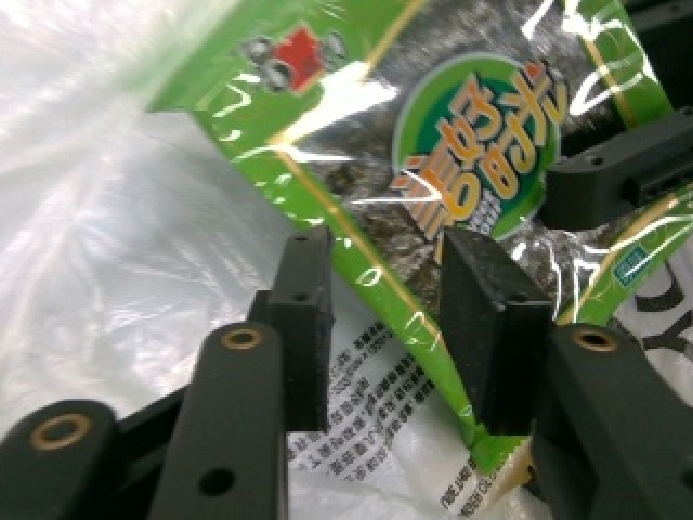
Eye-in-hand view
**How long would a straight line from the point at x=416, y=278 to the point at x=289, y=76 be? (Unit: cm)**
6.6

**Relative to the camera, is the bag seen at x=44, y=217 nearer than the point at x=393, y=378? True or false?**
True

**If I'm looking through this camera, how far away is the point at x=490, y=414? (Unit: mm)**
79

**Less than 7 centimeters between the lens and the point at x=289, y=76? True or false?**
False

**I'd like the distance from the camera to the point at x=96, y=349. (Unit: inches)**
4.5

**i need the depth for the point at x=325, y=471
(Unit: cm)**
12.6

